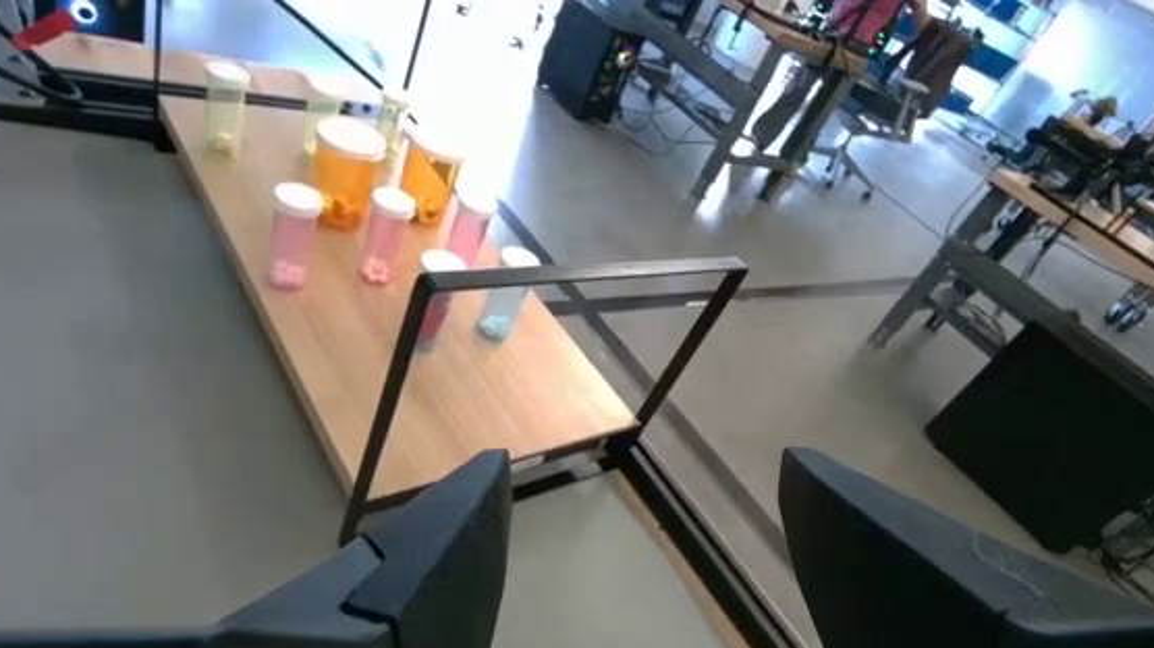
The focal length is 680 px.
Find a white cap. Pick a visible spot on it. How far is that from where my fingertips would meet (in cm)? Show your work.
Where the fingertips would meet: at (664, 485), depth ≈ 10.9 cm
White cap: at (355, 138), depth ≈ 45.2 cm
Forward = object depth − fingertip depth = 45.2 − 10.9 = 34.3 cm
Right of the fingertips ≈ -17.3 cm
Down from the fingertips ≈ -17.4 cm
Total distance = √(forward² + right² + down²) = √(34.3² + (-17.3)² + (-17.4)²) = 42.2 cm
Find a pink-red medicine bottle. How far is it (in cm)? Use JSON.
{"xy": [299, 204], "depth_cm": 38.0}
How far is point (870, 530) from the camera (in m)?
0.079
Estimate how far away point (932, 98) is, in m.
3.660
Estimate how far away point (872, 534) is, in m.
0.078
